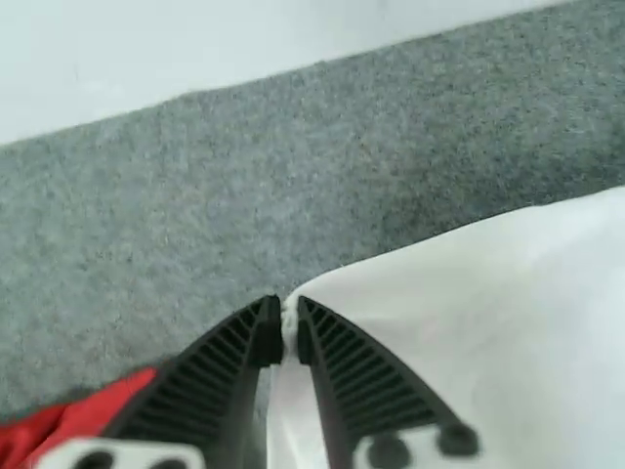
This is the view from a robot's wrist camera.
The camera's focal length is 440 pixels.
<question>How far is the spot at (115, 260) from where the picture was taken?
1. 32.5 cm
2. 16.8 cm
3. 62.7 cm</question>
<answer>1</answer>
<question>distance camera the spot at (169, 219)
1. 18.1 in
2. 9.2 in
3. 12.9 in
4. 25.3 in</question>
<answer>3</answer>
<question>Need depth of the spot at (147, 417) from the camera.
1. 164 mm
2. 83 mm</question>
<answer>2</answer>
